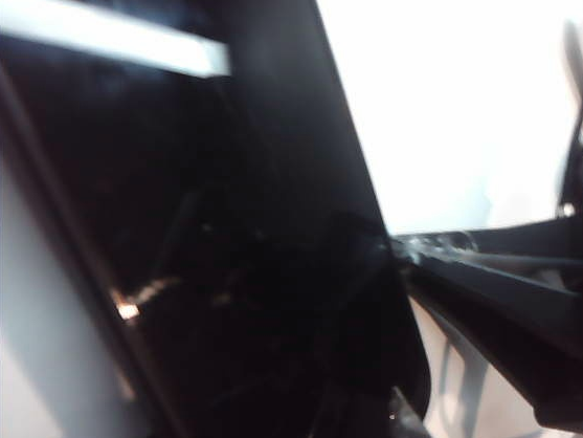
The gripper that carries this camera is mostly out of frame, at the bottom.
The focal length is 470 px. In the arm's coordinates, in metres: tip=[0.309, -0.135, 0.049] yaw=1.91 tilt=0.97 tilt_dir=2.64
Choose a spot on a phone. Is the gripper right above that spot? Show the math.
Phone: at (237, 247)
Spot straight below the gripper: (244, 400)
Offset right in the picture ≈ -0.003 m
Offset up in the picture ≈ 0.034 m
Picture right, in the arm's axes = (cos(yaw), sin(yaw)) = (cos(1.91), sin(1.91)) = (-0.333, 0.943)
Picture up, in the arm's axes = (-sin(yaw), cos(yaw)) = (-0.943, -0.333)
Move = offset right × picture right + offset up × picture up = -0.003 × (-0.333, 0.943) + 0.034 × (-0.943, -0.333) = (-0.031, -0.014) m
Target = tip + move = (0.309, -0.135) + (-0.031, -0.014) = (0.278, -0.149) m
Distance to move = √((-0.031)² + (-0.014)²) = 0.034 m
Lined up (within 0.02 m)? 0.034 ≥ 0.02, so no
